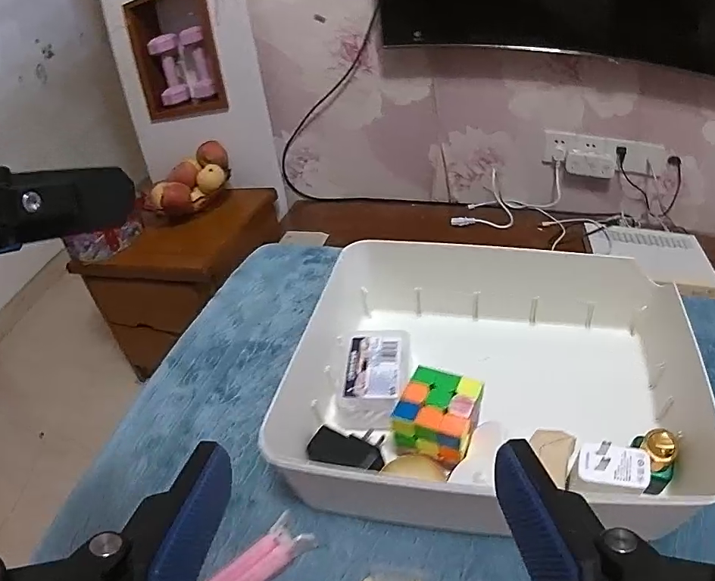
Question: Estimate the camera's range to the spot at pixel [477, 429]. In m, please.
Answer: About 0.343 m.

Question: Is the spot at pixel [681, 187] less than 0.5 m away from where the picture was taken? Return a boolean.
Answer: False

Question: What's the distance to the spot at pixel [526, 537] from the camera position in m?
Answer: About 0.088 m.

Question: How far is the spot at pixel [644, 498] from me, looking through this camera in m?
Answer: About 0.210 m.

Question: Estimate the camera's range to the spot at pixel [187, 208]. In m, please.
Answer: About 1.115 m.

Question: How far apart are the spot at pixel [477, 429] and the spot at pixel [644, 498] in real space, point to point in m?
Answer: About 0.151 m.

Question: camera to the spot at pixel [705, 222] distance pls
In m, please.
Answer: About 1.038 m.

Question: Measure how far the spot at pixel [187, 208] and the spot at pixel [526, 537] are from each other. In m, please.
Answer: About 1.158 m.

